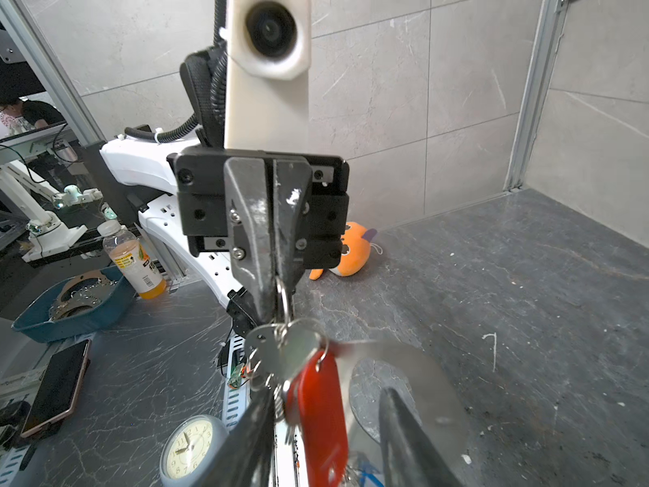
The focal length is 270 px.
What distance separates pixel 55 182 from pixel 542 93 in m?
1.538

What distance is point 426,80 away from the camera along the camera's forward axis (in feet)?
2.135

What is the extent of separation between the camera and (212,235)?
0.555ft

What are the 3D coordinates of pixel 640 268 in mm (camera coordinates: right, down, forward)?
(586, 43, 501)

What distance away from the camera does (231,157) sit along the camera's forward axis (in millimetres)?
145

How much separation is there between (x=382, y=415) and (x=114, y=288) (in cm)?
76.1

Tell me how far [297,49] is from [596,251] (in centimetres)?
71.6

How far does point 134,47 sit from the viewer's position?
0.518m

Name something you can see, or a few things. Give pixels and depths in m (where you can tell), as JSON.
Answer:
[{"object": "silver key", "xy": [291, 352]}, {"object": "plate", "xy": [426, 376]}, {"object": "small clock", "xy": [193, 447], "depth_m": 0.369}]

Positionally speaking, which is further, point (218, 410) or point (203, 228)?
point (218, 410)

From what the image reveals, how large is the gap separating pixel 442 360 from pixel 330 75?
0.582m

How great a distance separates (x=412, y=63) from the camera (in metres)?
0.626

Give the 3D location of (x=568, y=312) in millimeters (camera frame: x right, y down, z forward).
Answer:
(416, 111, 462)

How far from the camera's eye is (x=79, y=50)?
50.6cm

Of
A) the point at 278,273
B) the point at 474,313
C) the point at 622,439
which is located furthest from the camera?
the point at 474,313

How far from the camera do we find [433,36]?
606mm

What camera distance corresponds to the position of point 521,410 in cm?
36.9

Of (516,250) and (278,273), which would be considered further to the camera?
(516,250)
